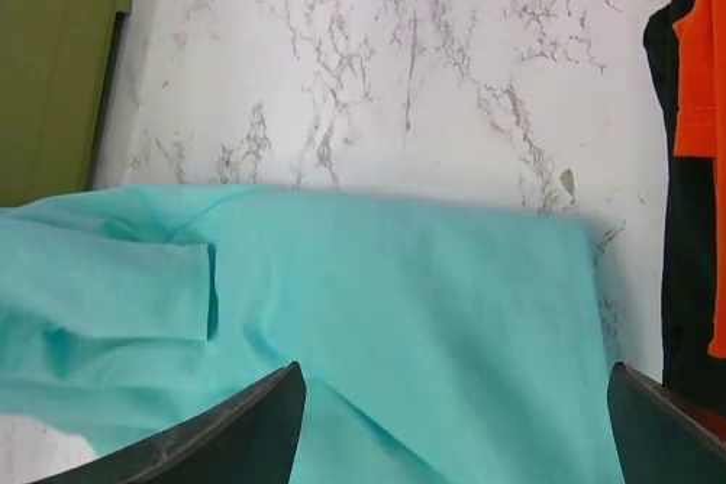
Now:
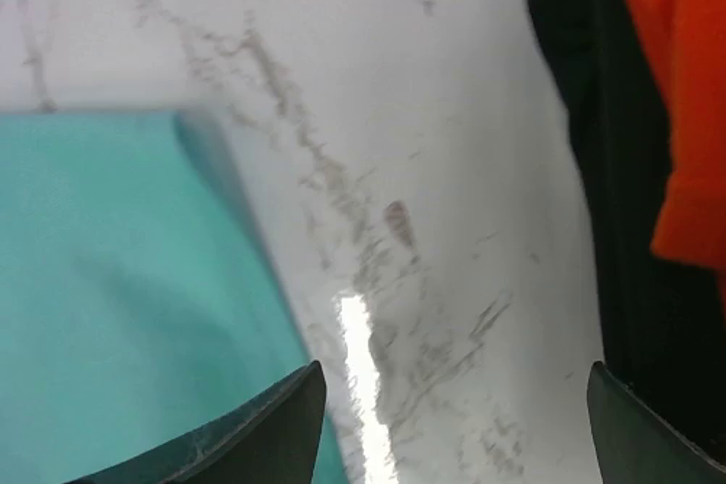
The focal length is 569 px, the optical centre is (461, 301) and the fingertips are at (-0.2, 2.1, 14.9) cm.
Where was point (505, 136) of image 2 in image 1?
[633, 134]
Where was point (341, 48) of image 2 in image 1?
[553, 91]
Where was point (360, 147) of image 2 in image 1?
[553, 140]
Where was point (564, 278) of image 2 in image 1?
[657, 212]
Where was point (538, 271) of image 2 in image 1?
[643, 208]
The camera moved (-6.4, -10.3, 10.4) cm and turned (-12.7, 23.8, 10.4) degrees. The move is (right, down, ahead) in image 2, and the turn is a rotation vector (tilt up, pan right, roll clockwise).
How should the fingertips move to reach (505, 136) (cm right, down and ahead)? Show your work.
In image 1: (633, 134)
Lens distortion: small
Corrected for the turn = (633, 134) rotated by (12.7, -23.8, -10.4) degrees = (349, -18)
Parallax in x = 349 - 505 = -156 px
Pixels from centre = 349 - 461 = -112 px
Depth = (focal length · move right - pixels from centre · move ahead) / parallax = (569 · (-6.4) - (-112) · 10.4) / (-156) = (-3641.6 - (-1164.8)) / (-156) = -2476.8 / (-156) = 15.9 cm
Right of the camera = (x - centre x) · depth / focal length = (505 - 461) · 15.9 / 569 = 1.2 cm
Down from the camera = (y - centre y) · depth / focal length = (136 - 301) · 15.9 / 569 = -4.6 cm
From the fingertips = (right, down, depth) - fingertips = (1.2, -4.6, 15.9) - (-0.2, 2.1, 14.9) = (1.4, -6.7, 1.0) cm
If I closed now, would that point be between the fingertips? no
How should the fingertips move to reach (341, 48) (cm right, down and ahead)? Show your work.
In image 1: (553, 91)
Lens distortion: small
Corrected for the turn = (553, 91) rotated by (12.7, -23.8, -10.4) degrees = (250, -73)
Parallax in y = -73 - 48 = -121 px
Pixels from centre = -73 - 301 = -374 px
Depth = (focal length · move down - pixels from centre · move ahead) / parallax = (569 · (-10.3) - (-374) · 10.4) / (-121) = (-5860.7 - (-3889.6)) / (-121) = -1971.1 / (-121) = 16.3 cm
Right of the camera = (x - centre x) · depth / focal length = (341 - 461) · 16.3 / 569 = -3.4 cm
Down from the camera = (y - centre y) · depth / focal length = (48 - 301) · 16.3 / 569 = -7.2 cm
From the fingertips = (right, down, depth) - fingertips = (-3.4, -7.2, 16.3) - (-0.2, 2.1, 14.9) = (-3.2, -9.3, 1.4) cm
If I closed now, would that point be between the fingertips? no
